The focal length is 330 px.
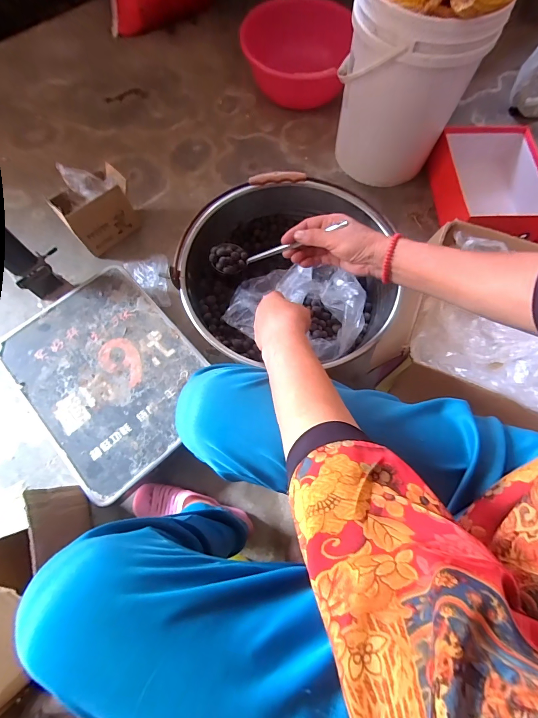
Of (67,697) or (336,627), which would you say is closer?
(336,627)

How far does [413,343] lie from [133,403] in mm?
530

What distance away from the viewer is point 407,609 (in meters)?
0.139

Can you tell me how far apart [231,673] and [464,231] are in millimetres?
744

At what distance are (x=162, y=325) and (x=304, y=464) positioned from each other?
1.794ft

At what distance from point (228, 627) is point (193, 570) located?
51 mm

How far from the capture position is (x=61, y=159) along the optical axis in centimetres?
95.1

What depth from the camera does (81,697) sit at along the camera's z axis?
220 millimetres

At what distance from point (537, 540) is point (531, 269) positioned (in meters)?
0.238

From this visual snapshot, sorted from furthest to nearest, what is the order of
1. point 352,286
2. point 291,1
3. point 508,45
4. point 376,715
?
point 508,45 > point 291,1 > point 352,286 > point 376,715

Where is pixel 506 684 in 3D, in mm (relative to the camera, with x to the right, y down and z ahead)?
(78, 106, 109)

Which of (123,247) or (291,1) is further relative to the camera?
(291,1)

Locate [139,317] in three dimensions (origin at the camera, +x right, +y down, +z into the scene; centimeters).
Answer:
(-27.0, -8.6, 69.0)

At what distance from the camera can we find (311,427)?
23.4 cm

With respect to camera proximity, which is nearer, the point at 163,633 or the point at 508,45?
the point at 163,633

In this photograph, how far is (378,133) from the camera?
800 mm

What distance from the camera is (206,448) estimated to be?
31.7cm

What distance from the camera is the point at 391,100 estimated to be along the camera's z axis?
0.715 m

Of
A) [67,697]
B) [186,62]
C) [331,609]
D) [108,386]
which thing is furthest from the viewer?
[186,62]

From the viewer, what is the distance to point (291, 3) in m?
0.951

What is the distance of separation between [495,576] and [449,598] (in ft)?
0.098

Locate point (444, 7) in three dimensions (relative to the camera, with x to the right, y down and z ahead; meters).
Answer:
(0.305, -0.609, 0.576)

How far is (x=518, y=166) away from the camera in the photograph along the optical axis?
85.7cm
